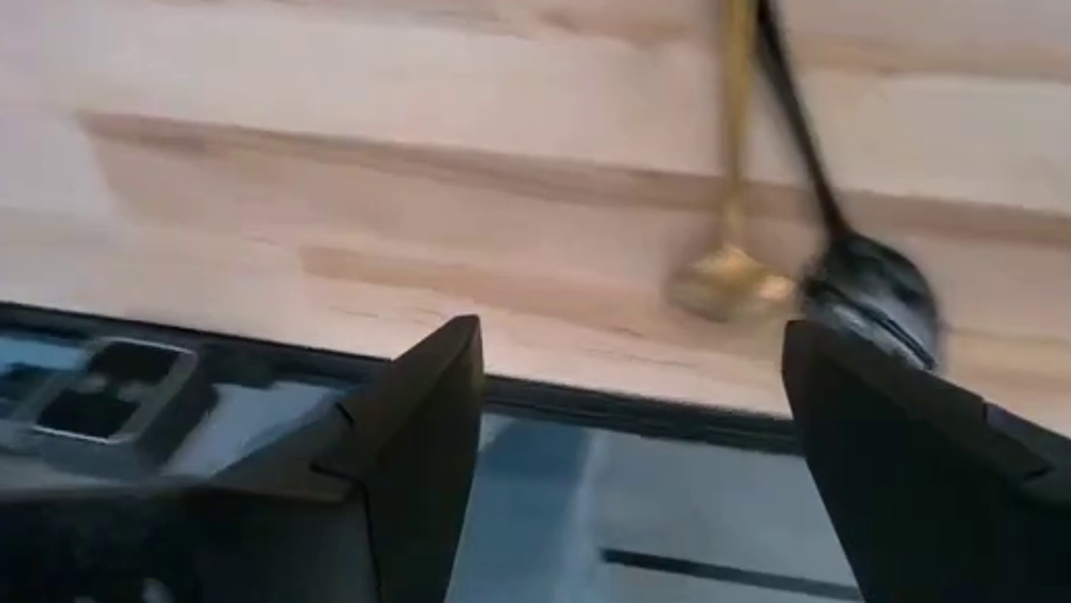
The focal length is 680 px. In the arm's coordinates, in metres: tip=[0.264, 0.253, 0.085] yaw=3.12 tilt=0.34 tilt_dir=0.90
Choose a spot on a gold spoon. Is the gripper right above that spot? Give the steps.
Gold spoon: at (735, 102)
Where the gripper would land: (698, 98)
Gap right in the picture ≈ 0.009 m
Gap up in the picture ≈ -0.001 m
Picture right, in the arm's axes = (cos(yaw), sin(yaw)) = (cos(3.12), sin(3.12)) = (-1.000, 0.022)
Picture up, in the arm's axes = (-sin(yaw), cos(yaw)) = (-0.022, -1.000)
Move = gap right × picture right + gap up × picture up = 0.009 × (-1.000, 0.022) + (-0.001) × (-0.022, -1.000) = (-0.009, 0.001) m
Target = tip + move = (0.264, 0.253) + (-0.009, 0.001) = (0.255, 0.254) m
Distance to move = √((-0.009)² + 0.001²) = 0.009 m
Lined up (within 0.02 m)? 0.009 < 0.02, so yes
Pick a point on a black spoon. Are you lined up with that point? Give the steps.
Black spoon: at (855, 271)
Where the gripper would land: (698, 98)
Gap right in the picture ≈ 0.050 m
Gap up in the picture ≈ -0.046 m
Picture right, in the arm's axes = (cos(yaw), sin(yaw)) = (cos(3.12), sin(3.12)) = (-1.000, 0.022)
Picture up, in the arm's axes = (-sin(yaw), cos(yaw)) = (-0.022, -1.000)
Move = gap right × picture right + gap up × picture up = 0.050 × (-1.000, 0.022) + (-0.046) × (-0.022, -1.000) = (-0.049, 0.047) m
Target = tip + move = (0.264, 0.253) + (-0.049, 0.047) = (0.215, 0.300) m
Distance to move = √((-0.049)² + 0.047²) = 0.068 m
Lined up (within 0.02 m)? 0.068 ≥ 0.02, so no
